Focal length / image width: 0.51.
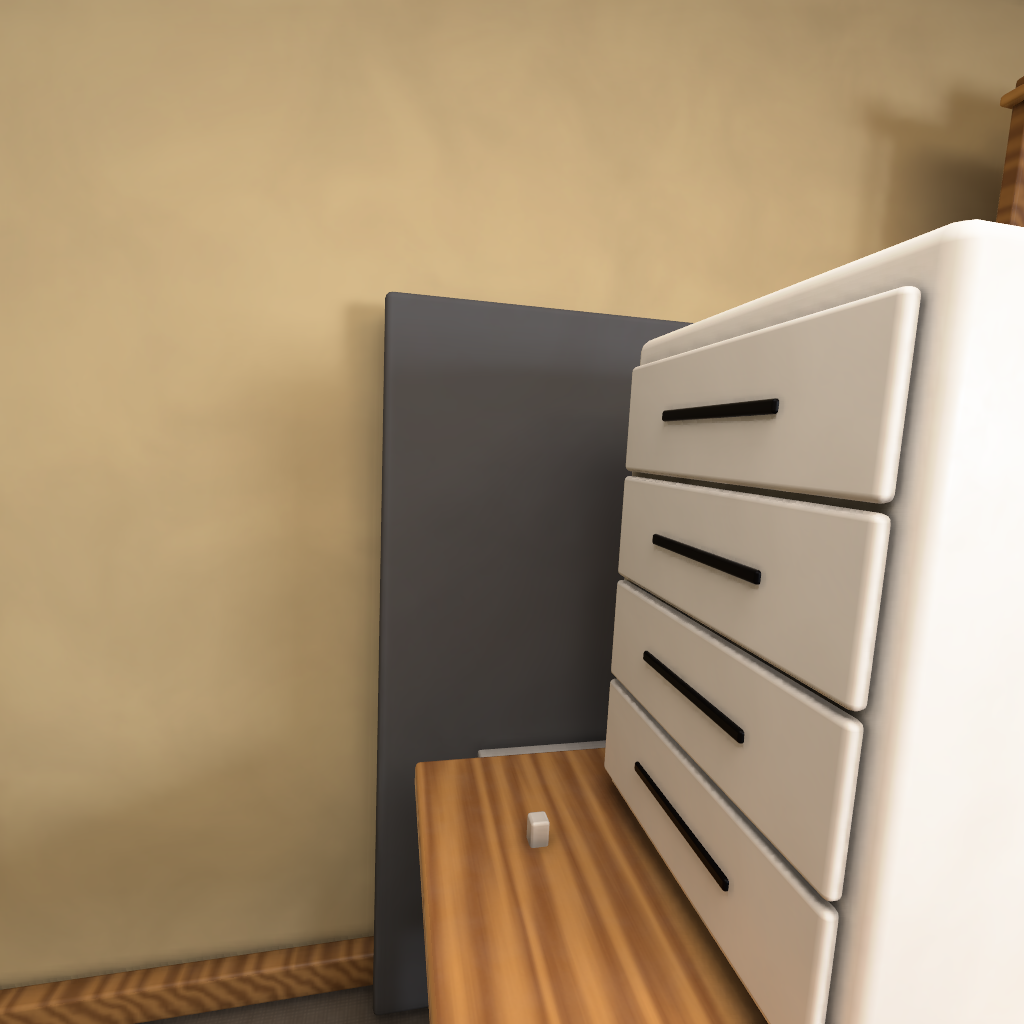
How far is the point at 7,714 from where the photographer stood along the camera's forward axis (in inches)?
45.56

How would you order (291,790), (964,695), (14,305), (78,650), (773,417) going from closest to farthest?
(964,695)
(773,417)
(14,305)
(78,650)
(291,790)

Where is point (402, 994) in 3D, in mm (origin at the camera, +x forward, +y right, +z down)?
(1284, -259, 1140)

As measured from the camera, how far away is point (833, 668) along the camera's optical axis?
480 millimetres

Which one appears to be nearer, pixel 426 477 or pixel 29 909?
pixel 426 477

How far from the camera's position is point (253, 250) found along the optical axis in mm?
1144

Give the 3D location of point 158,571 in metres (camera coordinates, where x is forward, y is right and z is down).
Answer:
(1.184, -0.770, 0.130)

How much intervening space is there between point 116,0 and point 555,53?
2.870 feet

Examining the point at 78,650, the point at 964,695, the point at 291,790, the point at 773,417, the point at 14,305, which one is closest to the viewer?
the point at 964,695

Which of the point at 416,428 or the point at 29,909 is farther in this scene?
the point at 29,909

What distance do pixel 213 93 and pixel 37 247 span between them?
0.462m

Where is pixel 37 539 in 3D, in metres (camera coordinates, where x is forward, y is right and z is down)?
(1.128, -0.984, 0.057)

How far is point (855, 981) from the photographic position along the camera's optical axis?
47.9cm

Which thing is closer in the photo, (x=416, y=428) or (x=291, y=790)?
(x=416, y=428)

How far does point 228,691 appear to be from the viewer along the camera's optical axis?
1247 millimetres

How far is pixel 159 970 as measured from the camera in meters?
1.279

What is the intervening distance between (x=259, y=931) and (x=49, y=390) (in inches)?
52.58

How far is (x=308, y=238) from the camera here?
1.163 m

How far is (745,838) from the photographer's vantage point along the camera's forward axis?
592 millimetres

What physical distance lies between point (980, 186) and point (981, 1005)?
1.886 meters

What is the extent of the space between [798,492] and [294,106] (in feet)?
4.098

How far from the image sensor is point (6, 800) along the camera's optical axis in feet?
3.866

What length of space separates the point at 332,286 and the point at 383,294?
10.8 centimetres
